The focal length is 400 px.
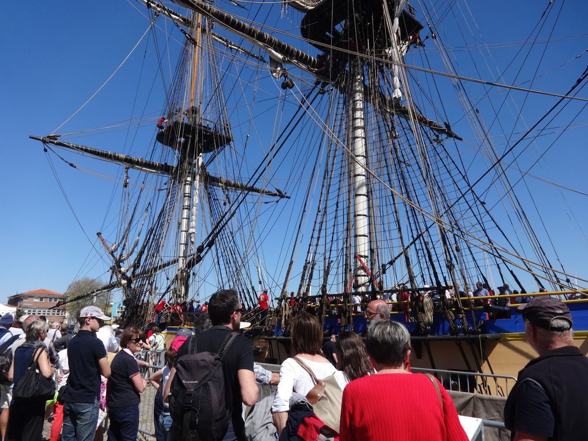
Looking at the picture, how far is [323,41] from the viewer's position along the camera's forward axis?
13.7m

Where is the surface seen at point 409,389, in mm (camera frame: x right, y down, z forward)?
(444, 652, 1534)

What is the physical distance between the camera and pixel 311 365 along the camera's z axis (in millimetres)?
2322

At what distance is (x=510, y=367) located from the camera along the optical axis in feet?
18.8

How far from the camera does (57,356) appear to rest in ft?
15.9

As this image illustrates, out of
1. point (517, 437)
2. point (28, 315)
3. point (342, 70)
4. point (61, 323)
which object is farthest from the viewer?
point (342, 70)

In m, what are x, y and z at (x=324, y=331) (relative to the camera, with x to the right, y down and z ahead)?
(0.61, 2.24, 8.04)

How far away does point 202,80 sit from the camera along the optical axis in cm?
2219

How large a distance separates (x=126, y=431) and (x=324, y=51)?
42.9ft

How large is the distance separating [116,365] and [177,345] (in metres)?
0.58

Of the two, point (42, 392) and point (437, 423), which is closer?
point (437, 423)

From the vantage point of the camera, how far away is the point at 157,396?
342 cm

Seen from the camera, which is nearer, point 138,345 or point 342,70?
point 138,345

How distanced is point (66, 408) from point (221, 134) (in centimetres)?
2103

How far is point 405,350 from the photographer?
1696 millimetres

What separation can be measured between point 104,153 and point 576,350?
25.6 m

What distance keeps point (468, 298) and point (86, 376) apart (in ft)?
17.7

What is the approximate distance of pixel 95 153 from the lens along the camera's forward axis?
2362 cm

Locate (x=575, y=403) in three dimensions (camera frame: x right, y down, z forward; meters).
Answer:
(0.99, 0.65, 1.40)

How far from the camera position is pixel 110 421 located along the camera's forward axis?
341 centimetres

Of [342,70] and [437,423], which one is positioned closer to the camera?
[437,423]

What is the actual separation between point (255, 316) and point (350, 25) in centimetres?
962

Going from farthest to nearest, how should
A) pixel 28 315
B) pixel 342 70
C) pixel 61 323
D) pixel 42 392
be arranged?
pixel 342 70
pixel 61 323
pixel 28 315
pixel 42 392
